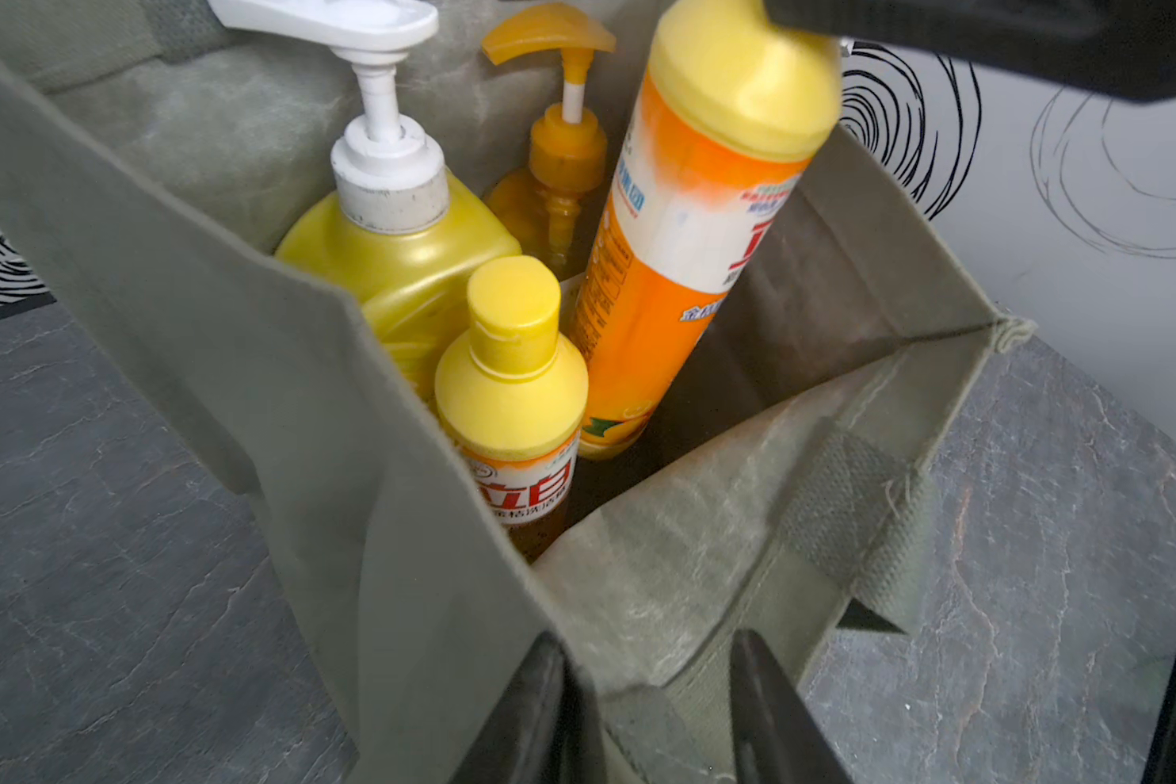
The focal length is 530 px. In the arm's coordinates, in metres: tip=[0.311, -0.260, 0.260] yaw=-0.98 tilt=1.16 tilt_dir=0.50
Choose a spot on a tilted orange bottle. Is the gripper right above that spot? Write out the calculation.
Tilted orange bottle: pixel (681, 238)
Spot straight below the gripper: (605, 698)
Offset right in the image ≈ 0.010 m
Offset up in the image ≈ 0.103 m
Image right, in the arm's axes = (cos(yaw), sin(yaw)) = (cos(-0.98), sin(-0.98)) = (0.557, -0.830)
Image up, in the arm's axes = (-sin(yaw), cos(yaw)) = (0.830, 0.557)
Move = offset right × image right + offset up × image up = 0.010 × (0.557, -0.830) + 0.103 × (0.830, 0.557) = (0.091, 0.049) m
Target = tip + move = (0.311, -0.260) + (0.091, 0.049) = (0.402, -0.211) m
Distance to move = √(0.091² + 0.049²) = 0.103 m
Lined up (within 0.02 m)? 0.103 ≥ 0.02, so no
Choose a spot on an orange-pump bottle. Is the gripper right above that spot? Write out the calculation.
Orange-pump bottle: pixel (548, 189)
Spot straight below the gripper: (605, 698)
Offset right in the image ≈ -0.036 m
Offset up in the image ≈ 0.189 m
Image right, in the arm's axes = (cos(yaw), sin(yaw)) = (cos(-0.98), sin(-0.98)) = (0.557, -0.830)
Image up, in the arm's axes = (-sin(yaw), cos(yaw)) = (0.830, 0.557)
Move = offset right × image right + offset up × image up = -0.036 × (0.557, -0.830) + 0.189 × (0.830, 0.557) = (0.137, 0.135) m
Target = tip + move = (0.311, -0.260) + (0.137, 0.135) = (0.448, -0.125) m
Distance to move = √(0.137² + 0.135²) = 0.192 m
Lined up (within 0.02 m)? 0.192 ≥ 0.02, so no
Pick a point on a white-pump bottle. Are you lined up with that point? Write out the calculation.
White-pump bottle: pixel (401, 255)
Spot straight below the gripper: (605, 698)
Offset right in the image ≈ -0.080 m
Offset up in the image ≈ 0.118 m
Image right, in the arm's axes = (cos(yaw), sin(yaw)) = (cos(-0.98), sin(-0.98)) = (0.557, -0.830)
Image up, in the arm's axes = (-sin(yaw), cos(yaw)) = (0.830, 0.557)
Move = offset right × image right + offset up × image up = -0.080 × (0.557, -0.830) + 0.118 × (0.830, 0.557) = (0.053, 0.132) m
Target = tip + move = (0.311, -0.260) + (0.053, 0.132) = (0.364, -0.128) m
Distance to move = √(0.053² + 0.132²) = 0.142 m
Lined up (within 0.02 m)? 0.142 ≥ 0.02, so no
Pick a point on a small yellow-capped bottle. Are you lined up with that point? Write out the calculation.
Small yellow-capped bottle: pixel (511, 377)
Spot straight below the gripper: (605, 698)
Offset right in the image ≈ -0.036 m
Offset up in the image ≈ 0.079 m
Image right, in the arm's axes = (cos(yaw), sin(yaw)) = (cos(-0.98), sin(-0.98)) = (0.557, -0.830)
Image up, in the arm's axes = (-sin(yaw), cos(yaw)) = (0.830, 0.557)
Move = offset right × image right + offset up × image up = -0.036 × (0.557, -0.830) + 0.079 × (0.830, 0.557) = (0.046, 0.074) m
Target = tip + move = (0.311, -0.260) + (0.046, 0.074) = (0.357, -0.186) m
Distance to move = √(0.046² + 0.074²) = 0.087 m
Lined up (within 0.02 m)? 0.087 ≥ 0.02, so no
